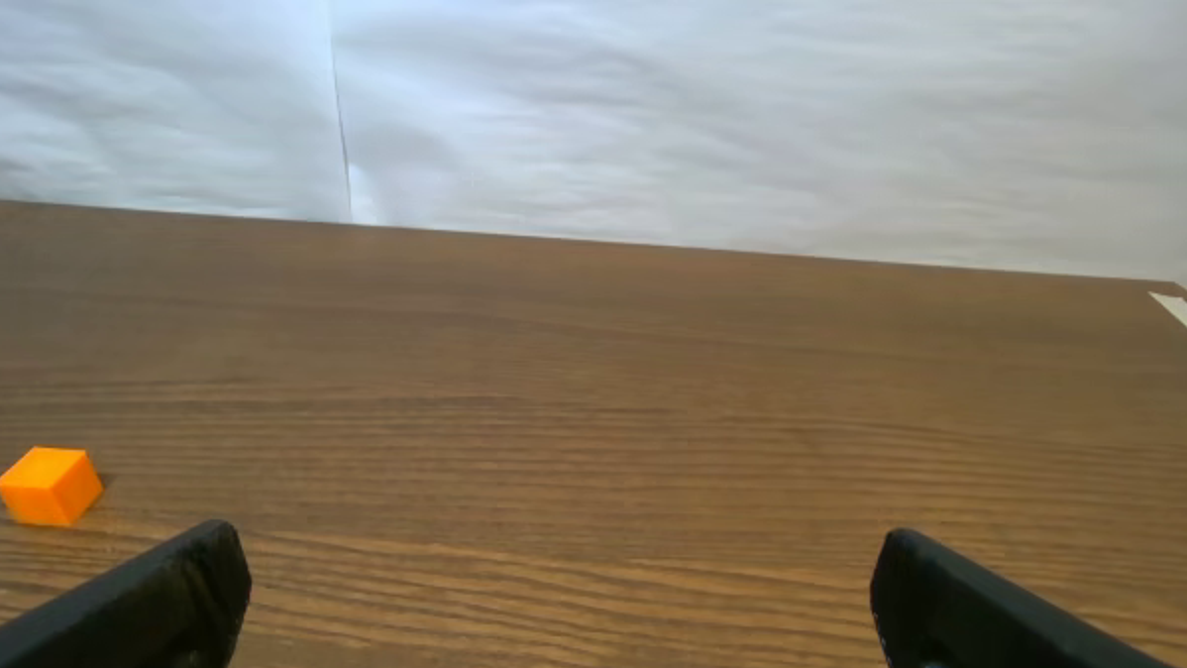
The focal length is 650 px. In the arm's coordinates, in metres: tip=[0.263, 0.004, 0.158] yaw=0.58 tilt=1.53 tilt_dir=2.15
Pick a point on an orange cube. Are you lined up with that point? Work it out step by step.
Orange cube: pixel (48, 486)
Where the gripper would land if it went straight down: below the image
Offset right in the image ≈ -0.234 m
Offset up in the image ≈ 0.155 m
Image right, in the arm's axes = (cos(yaw), sin(yaw)) = (cos(0.58), sin(0.58)) = (0.836, 0.548)
Image up, in the arm's axes = (-sin(yaw), cos(yaw)) = (-0.548, 0.836)
Move = offset right * image right + offset up * image up = -0.234 * (0.836, 0.548) + 0.155 * (-0.548, 0.836) = (-0.281, 0.001) m
Goal = tip + move = (0.263, 0.004) + (-0.281, 0.001) = (-0.018, 0.005) m
Length of the move = sqrt((-0.281)^2 + 0.001^2) = 0.281 m
Lined up (within 0.02 m)? 0.281 >= 0.02, so no
